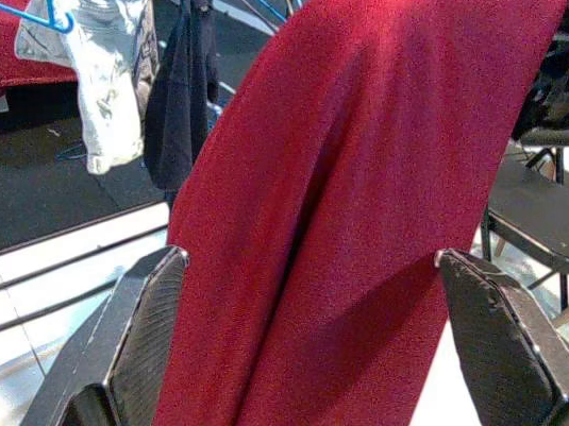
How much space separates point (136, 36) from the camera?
0.668 m

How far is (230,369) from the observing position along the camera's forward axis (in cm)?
11.9

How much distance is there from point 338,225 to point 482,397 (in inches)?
1.84

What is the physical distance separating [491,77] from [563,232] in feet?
3.638

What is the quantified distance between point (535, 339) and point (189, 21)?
71.6 centimetres

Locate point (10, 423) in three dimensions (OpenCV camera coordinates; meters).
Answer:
(-0.536, 0.411, 0.847)

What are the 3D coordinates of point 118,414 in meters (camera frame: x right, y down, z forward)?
(-0.027, 0.032, 0.069)

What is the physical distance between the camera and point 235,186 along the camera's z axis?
0.116 meters

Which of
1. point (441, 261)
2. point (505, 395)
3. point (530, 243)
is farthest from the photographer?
point (530, 243)

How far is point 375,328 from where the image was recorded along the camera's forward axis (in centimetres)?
11.2

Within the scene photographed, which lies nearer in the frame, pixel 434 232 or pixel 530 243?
pixel 434 232

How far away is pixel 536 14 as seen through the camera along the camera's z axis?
0.348ft

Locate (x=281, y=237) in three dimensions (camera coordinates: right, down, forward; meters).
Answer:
(-0.001, 0.006, 0.110)

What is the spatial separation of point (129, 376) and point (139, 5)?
71.5cm

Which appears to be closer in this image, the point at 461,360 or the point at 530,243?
the point at 461,360

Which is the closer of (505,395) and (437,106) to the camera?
(505,395)

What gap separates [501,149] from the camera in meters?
0.112

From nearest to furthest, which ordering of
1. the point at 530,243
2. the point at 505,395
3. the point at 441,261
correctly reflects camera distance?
the point at 505,395
the point at 441,261
the point at 530,243

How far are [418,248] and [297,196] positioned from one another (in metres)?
0.033

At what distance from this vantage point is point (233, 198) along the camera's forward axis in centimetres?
11.6

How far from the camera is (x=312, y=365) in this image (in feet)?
0.373

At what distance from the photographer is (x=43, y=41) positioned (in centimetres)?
64.5

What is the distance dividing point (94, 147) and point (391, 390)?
0.618 m
